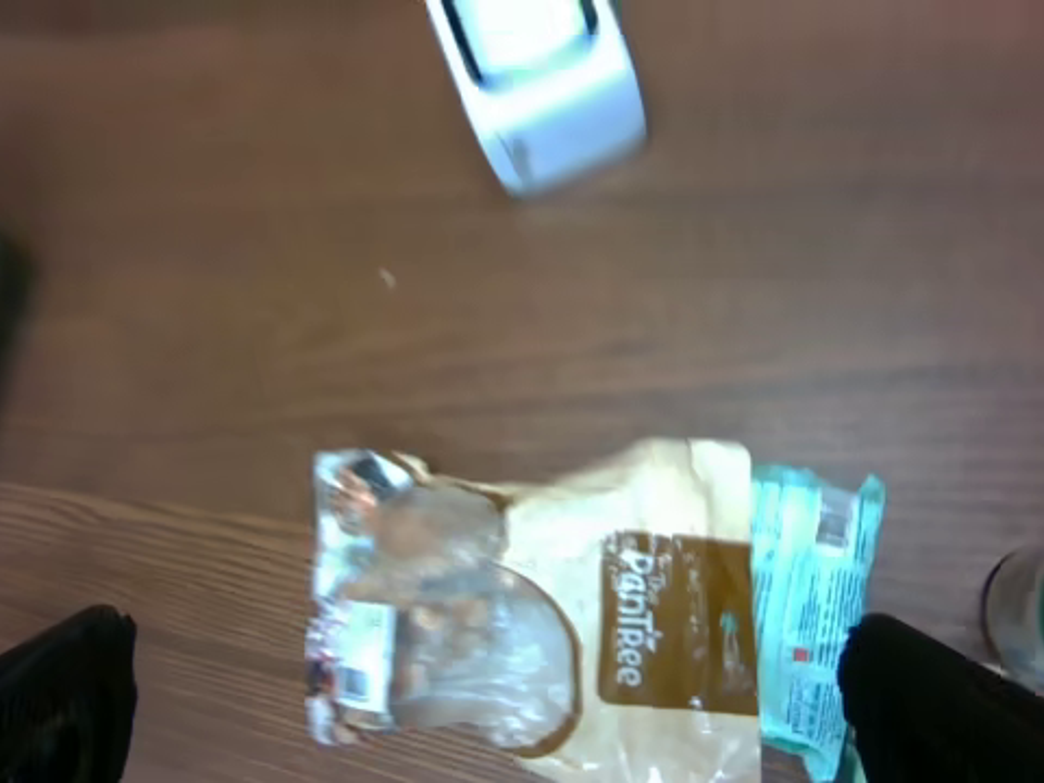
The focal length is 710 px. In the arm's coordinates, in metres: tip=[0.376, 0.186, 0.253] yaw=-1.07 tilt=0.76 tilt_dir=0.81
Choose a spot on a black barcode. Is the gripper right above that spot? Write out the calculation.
Black barcode: at (834, 510)
Going straight down, the gripper lands at: (654, 611)
Error right in the image ≈ 0.078 m
Error up in the image ≈ 0.042 m
Image right, in the arm's axes = (cos(yaw), sin(yaw)) = (cos(-1.07), sin(-1.07)) = (0.480, -0.877)
Image up, in the arm's axes = (-sin(yaw), cos(yaw)) = (0.877, 0.480)
Move = error right · image right + error up · image up = 0.078 · (0.480, -0.877) + 0.042 · (0.877, 0.480) = (0.074, -0.048) m
Goal = tip + move = (0.376, 0.186) + (0.074, -0.048) = (0.450, 0.138) m
Length of the move = √(0.074² + (-0.048)²) = 0.088 m
Lined up (within 0.02 m)? 0.088 ≥ 0.02, so no
